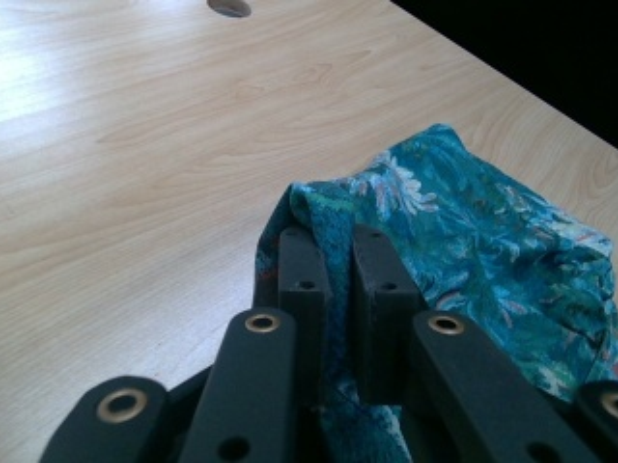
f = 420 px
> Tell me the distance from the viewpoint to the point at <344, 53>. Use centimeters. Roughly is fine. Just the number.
46
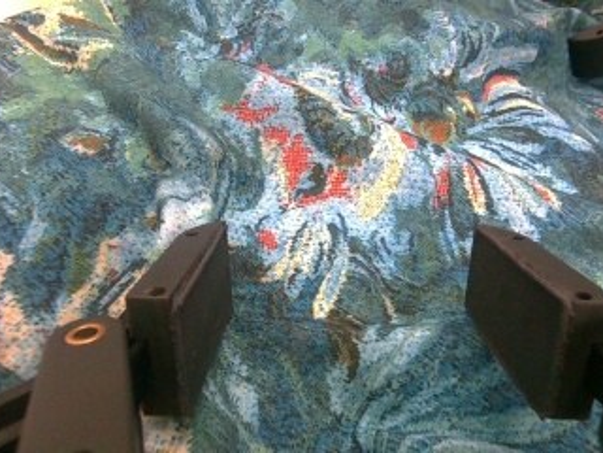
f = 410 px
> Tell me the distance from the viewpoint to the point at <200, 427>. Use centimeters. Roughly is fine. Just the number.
8
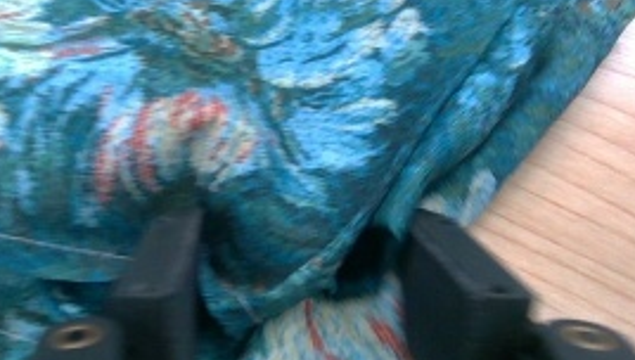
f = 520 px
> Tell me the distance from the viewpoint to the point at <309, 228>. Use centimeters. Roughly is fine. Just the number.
9
